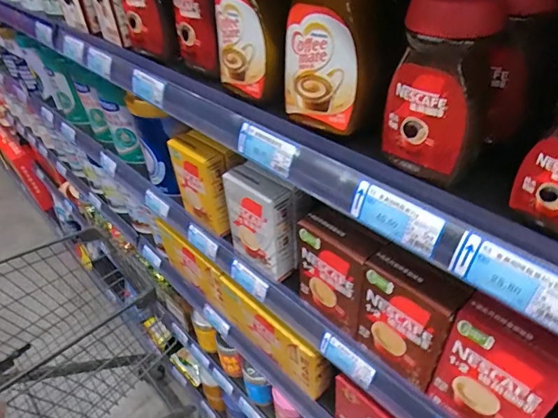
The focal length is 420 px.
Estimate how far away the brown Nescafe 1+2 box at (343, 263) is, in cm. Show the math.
Edge pixels: (321, 206), (354, 336)
Physical size: about 16.6 cm
Size in the image = sqrt((354 - 321)^2 + (336 - 206)^2) = 134 px
Depth = focal length * physical size / size in the image = 420 * 16.6 / 134 = 52.0 cm
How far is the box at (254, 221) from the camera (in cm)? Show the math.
Edge pixels: (255, 168), (273, 280)
Physical size: about 16.6 cm
Size in the image = sqrt((273 - 255)^2 + (280 - 168)^2) = 113 px
Depth = focal length * physical size / size in the image = 420 * 16.6 / 113 = 61.7 cm
